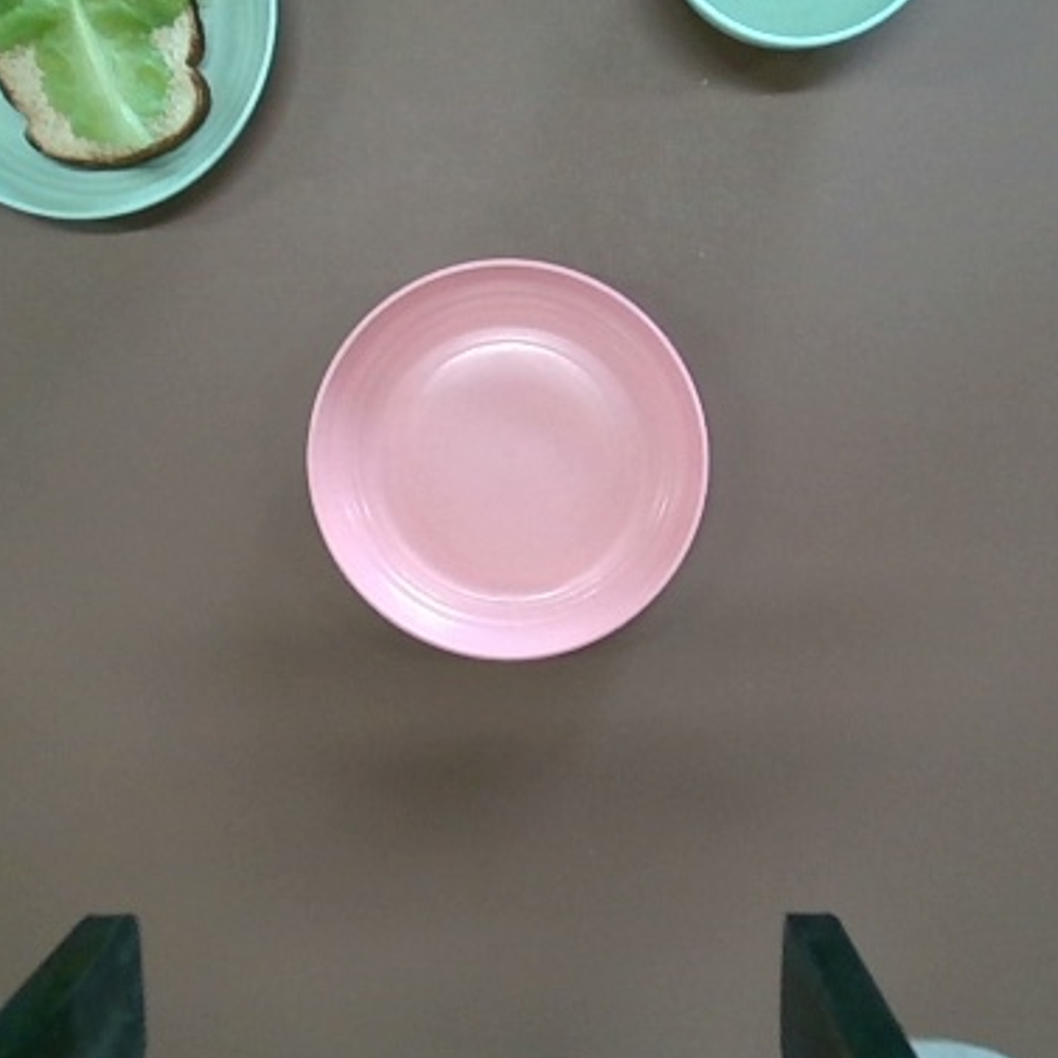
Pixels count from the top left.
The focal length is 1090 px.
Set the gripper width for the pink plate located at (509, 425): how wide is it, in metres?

roughly 0.197 metres

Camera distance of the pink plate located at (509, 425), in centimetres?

Around 55.8 centimetres.

